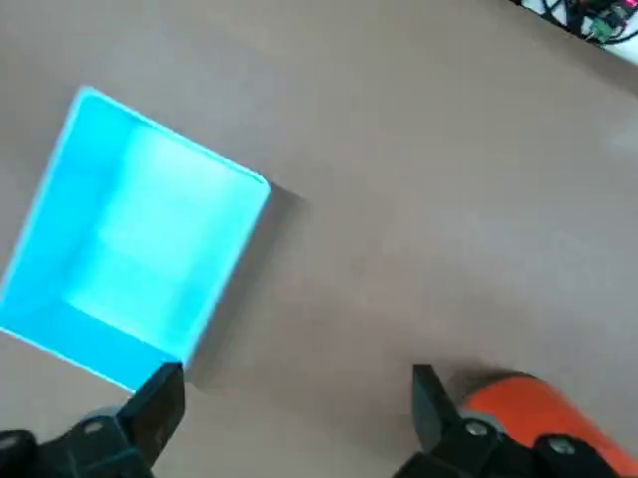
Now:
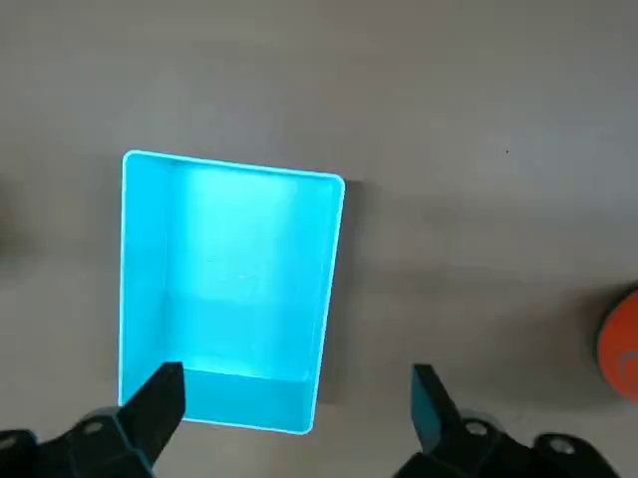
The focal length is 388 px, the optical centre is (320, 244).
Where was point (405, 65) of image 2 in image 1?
[365, 105]
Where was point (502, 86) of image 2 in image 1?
[443, 154]
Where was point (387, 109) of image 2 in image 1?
[337, 137]
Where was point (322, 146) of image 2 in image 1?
[269, 150]
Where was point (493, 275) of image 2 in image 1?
[386, 319]
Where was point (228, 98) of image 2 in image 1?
[199, 77]
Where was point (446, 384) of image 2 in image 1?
[313, 406]
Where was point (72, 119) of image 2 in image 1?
[46, 43]
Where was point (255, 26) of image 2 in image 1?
[244, 23]
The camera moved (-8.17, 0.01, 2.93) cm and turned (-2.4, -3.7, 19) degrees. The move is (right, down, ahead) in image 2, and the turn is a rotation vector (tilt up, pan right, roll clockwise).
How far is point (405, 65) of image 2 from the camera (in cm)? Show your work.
Match in image 1: (365, 105)
Lens distortion: small
Corrected for the turn = (365, 105) rotated by (2.4, 3.7, -19) degrees = (339, 74)
Disparity in x = 339 − 405 = -66 px
Pixels from centre = 339 − 320 = 19 px
Depth = (focal length × move right − pixels from centre × move ahead) / disparity = (388 × (-8.17) − 19 × 2.93) / (-66) = (-3169.96 − 55.67) / (-66) = -3225.63 / (-66) = 48.9 cm
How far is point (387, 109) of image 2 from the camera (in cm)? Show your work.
Match in image 1: (337, 137)
Lens distortion: small
Corrected for the turn = (337, 137) rotated by (2.4, 3.7, -19) degrees = (323, 116)
Disparity in x = 323 − 387 = -64 px
Pixels from centre = 323 − 320 = 3 px
Depth = (focal length × move right − pixels from centre × move ahead) / disparity = (388 × (-8.17) − 3 × 2.93) / (-64) = (-3169.96 − 8.79) / (-64) = -3178.75 / (-64) = 49.7 cm
